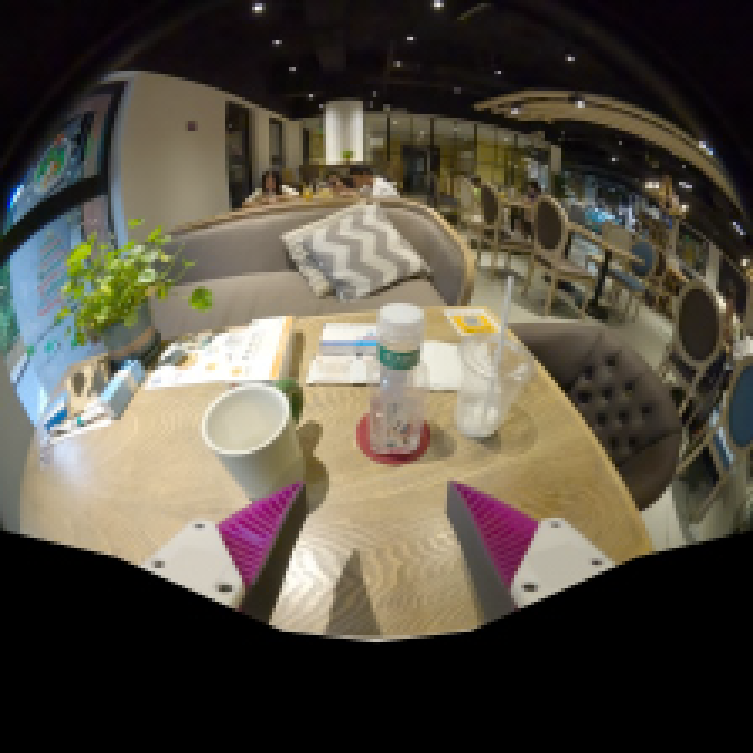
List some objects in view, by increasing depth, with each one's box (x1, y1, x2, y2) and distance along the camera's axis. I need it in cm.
1. clear plastic bottle: [370, 303, 427, 454], 26.6 cm
2. white ceramic mug: [202, 383, 306, 501], 28.2 cm
3. clear glass with straw: [454, 276, 534, 440], 29.5 cm
4. open paper menu: [145, 316, 292, 390], 39.0 cm
5. yellow card: [447, 309, 498, 333], 56.3 cm
6. gray chevron pillow: [303, 205, 430, 299], 109.3 cm
7. gray sofa: [151, 198, 474, 340], 125.2 cm
8. wooden dining chair: [521, 195, 595, 316], 170.8 cm
9. wooden dining chair: [477, 182, 504, 272], 251.5 cm

